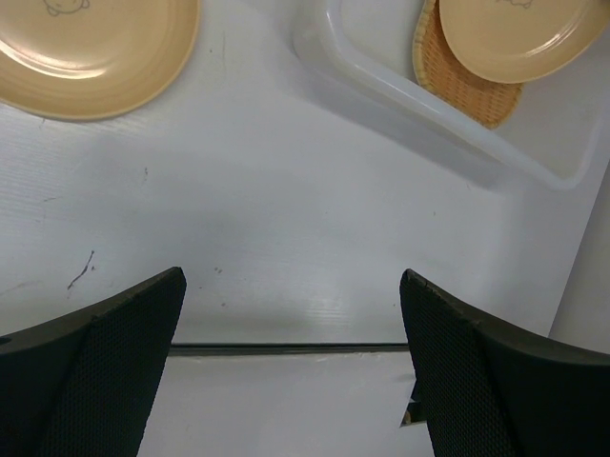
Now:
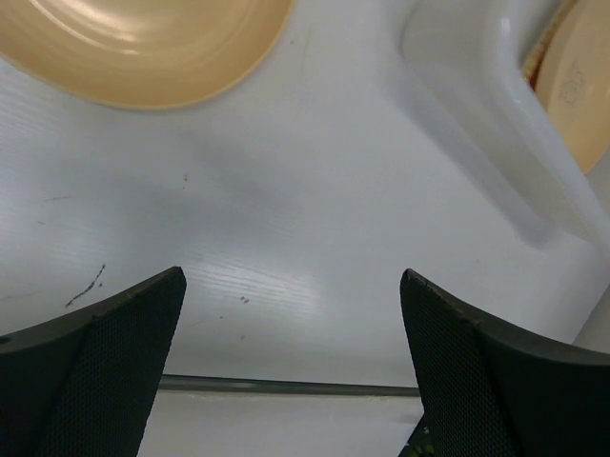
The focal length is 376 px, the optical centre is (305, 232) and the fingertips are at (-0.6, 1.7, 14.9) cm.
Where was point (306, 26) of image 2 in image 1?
[217, 36]
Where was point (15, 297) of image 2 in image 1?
[25, 285]
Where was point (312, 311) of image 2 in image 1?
[284, 277]
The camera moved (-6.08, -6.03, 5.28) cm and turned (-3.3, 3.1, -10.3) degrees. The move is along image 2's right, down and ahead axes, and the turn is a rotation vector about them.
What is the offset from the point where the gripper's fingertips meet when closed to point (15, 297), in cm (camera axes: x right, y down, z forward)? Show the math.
Match in image 1: (25, 285)
Lens distortion: small
Corrected for the turn = (25, 285) rotated by (3.3, -3.1, 10.3) degrees = (-10, 210)
Parallax in y = 210 − 297 = -87 px
Pixels from centre = 210 − 232 = -22 px
Depth = (focal length × move down − pixels from centre × move ahead) / parallax = (376 × (-6.03) − (-22) × 5.28) / (-87) = (-2267.28 − (-116.16)) / (-87) = -2151.12 / (-87) = 24.7 cm
Right of the camera ≈ -19.3 cm
Down from the camera ≈ 4.4 cm
From the fingertips = (right, down, depth) − fingertips = (-19.3, 4.4, 24.7) − (-0.6, 1.7, 14.9) = (-18.7, 2.7, 9.8) cm
If I closed now, would that point be between the fingertips? no
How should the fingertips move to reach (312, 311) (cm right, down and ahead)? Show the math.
Match in image 1: (284, 277)
Lens distortion: small
Corrected for the turn = (284, 277) rotated by (3.3, -3.1, 10.3) degrees = (258, 249)
Parallax in y = 249 − 311 = -62 px
Pixels from centre = 249 − 232 = 17 px
Depth = (focal length × move down − pixels from centre × move ahead) / parallax = (376 × (-6.03) − 17 × 5.28) / (-62) = (-2267.28 − 89.76) / (-62) = -2357.04 / (-62) = 38.0 cm
Right of the camera = (x − centre x) × depth / focal length = (312 − 305) × 38.0 / 376 = 0.7 cm
Down from the camera = (y − centre y) × depth / focal length = (311 − 232) × 38.0 / 376 = 8.0 cm
From the fingertips = (right, down, depth) − fingertips = (0.7, 8.0, 38.0) − (-0.6, 1.7, 14.9) = (1.3, 6.3, 23.1) cm
If I closed now, would that point be between the fingertips? no
